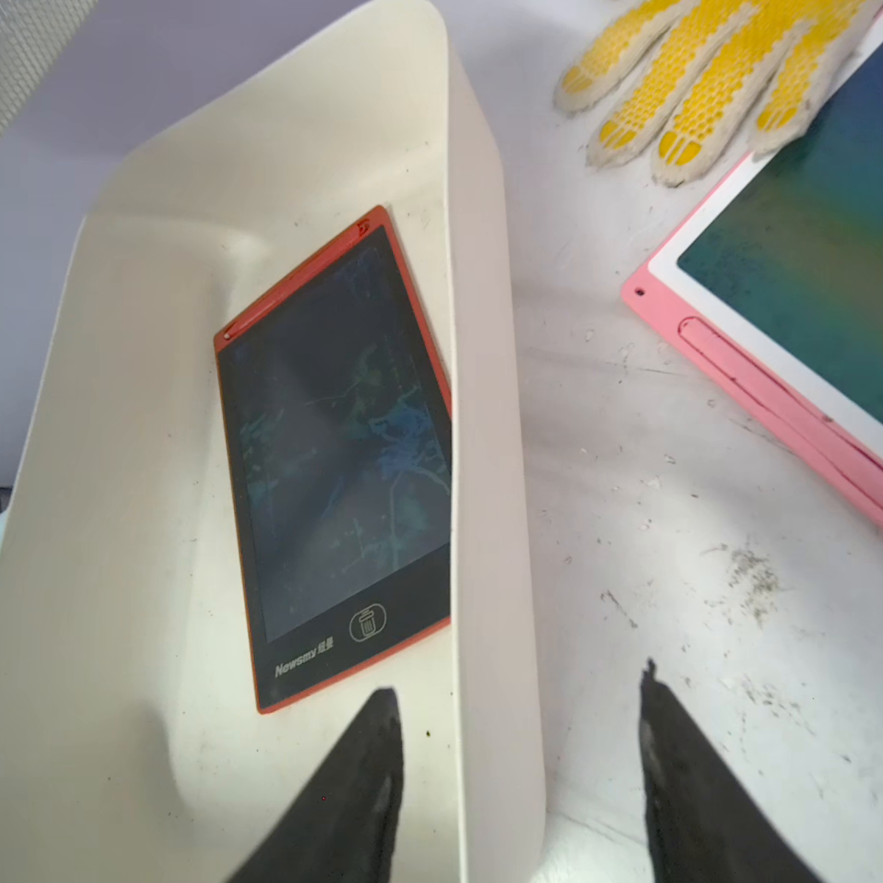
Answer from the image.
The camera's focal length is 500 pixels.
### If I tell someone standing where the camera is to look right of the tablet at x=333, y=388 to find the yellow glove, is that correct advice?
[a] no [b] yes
[b] yes

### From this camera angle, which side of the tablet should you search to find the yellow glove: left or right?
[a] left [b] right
[b] right

